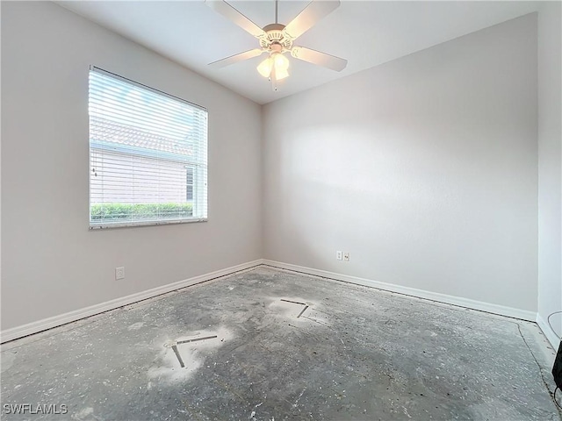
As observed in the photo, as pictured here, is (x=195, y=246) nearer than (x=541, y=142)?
No

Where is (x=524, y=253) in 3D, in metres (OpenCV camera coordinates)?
(2.18, 0.38, 2.28)

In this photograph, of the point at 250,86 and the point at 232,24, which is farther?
the point at 250,86

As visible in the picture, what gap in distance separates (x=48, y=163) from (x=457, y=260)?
3815 mm

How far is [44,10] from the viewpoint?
201 cm

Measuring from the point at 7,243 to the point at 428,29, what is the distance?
3.95 m

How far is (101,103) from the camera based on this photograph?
235 centimetres

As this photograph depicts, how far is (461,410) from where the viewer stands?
1.28 metres

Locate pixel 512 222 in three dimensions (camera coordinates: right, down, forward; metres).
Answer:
(2.11, 0.11, 2.32)

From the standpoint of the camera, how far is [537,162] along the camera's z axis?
221 cm

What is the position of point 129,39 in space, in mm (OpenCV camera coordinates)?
(-1506, -1707, 2533)

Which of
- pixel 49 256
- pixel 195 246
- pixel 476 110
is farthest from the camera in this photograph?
pixel 195 246

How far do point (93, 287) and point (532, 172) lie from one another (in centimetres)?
406

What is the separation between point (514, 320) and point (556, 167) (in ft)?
4.44

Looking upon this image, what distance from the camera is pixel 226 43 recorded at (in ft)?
8.50

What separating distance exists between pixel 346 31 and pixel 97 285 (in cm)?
333

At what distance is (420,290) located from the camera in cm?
281

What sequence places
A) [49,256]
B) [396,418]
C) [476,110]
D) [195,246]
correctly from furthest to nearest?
[195,246] → [476,110] → [49,256] → [396,418]

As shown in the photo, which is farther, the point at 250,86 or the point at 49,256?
the point at 250,86

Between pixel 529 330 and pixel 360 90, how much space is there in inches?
115

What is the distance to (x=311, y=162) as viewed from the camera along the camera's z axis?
3680 millimetres

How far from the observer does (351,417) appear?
1.23 meters

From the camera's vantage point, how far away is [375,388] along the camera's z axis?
4.66ft
